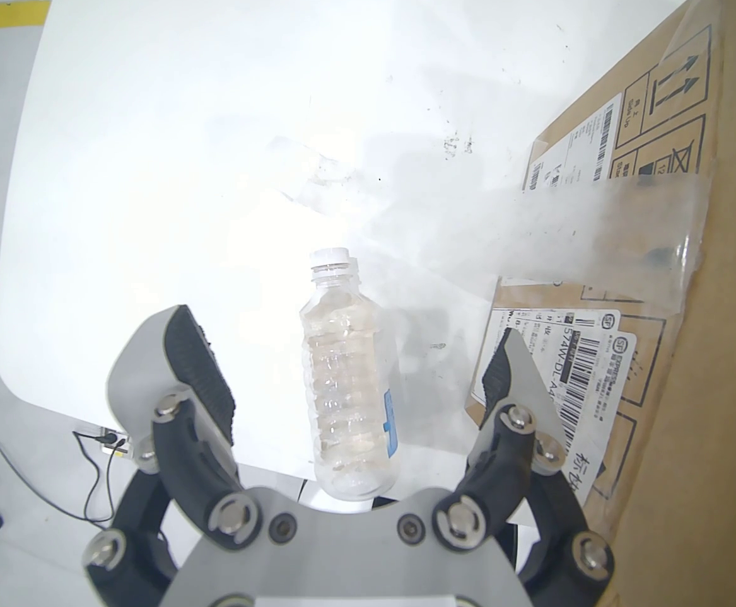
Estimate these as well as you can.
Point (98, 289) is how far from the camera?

25.6cm.

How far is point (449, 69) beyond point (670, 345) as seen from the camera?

14.6cm.

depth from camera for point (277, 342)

26.3cm.

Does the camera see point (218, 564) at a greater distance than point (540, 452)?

No.

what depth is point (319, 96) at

25.1cm.

